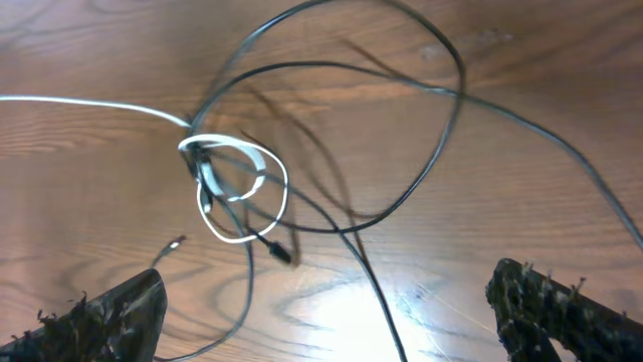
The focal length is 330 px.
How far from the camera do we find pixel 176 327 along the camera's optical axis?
0.43 meters

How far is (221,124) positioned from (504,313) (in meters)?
0.39

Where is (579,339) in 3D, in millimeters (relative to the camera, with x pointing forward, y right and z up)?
(64, 52, -32)

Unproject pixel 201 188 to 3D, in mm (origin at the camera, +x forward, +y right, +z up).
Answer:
(425, -153, -12)

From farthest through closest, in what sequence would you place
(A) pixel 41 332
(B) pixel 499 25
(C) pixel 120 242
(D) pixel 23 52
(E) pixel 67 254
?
(D) pixel 23 52, (E) pixel 67 254, (C) pixel 120 242, (B) pixel 499 25, (A) pixel 41 332

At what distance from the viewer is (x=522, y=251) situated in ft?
0.93

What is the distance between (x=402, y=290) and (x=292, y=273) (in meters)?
0.12

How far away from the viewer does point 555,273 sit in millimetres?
272

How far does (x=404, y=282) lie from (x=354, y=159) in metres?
0.13

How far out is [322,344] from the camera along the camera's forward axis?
1.139 feet

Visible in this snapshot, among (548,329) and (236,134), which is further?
(236,134)

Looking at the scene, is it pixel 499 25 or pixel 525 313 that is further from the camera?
pixel 499 25

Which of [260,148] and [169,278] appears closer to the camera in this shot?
[260,148]

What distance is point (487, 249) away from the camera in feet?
0.96

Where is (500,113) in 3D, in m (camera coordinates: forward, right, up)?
(0.298, 0.167, 0.061)

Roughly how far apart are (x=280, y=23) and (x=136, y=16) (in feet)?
0.89

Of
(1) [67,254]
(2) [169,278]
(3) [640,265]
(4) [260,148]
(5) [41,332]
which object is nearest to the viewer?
(5) [41,332]

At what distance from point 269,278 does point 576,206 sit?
30.6cm

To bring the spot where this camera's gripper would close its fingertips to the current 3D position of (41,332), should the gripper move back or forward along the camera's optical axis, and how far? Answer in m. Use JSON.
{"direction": "back", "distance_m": 0.036}

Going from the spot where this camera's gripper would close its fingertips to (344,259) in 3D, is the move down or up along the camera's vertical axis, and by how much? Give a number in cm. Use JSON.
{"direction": "down", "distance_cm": 5.0}

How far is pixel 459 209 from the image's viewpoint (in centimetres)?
30.5

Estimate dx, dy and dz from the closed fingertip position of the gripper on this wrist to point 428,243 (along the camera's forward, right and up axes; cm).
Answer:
(21.8, 10.6, -2.7)

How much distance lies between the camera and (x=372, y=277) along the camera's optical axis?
1.088ft

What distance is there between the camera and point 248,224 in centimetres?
39.4

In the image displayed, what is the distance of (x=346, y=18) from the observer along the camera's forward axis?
0.37 metres

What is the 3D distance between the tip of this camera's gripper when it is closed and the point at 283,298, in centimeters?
29.4

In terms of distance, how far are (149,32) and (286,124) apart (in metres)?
0.29
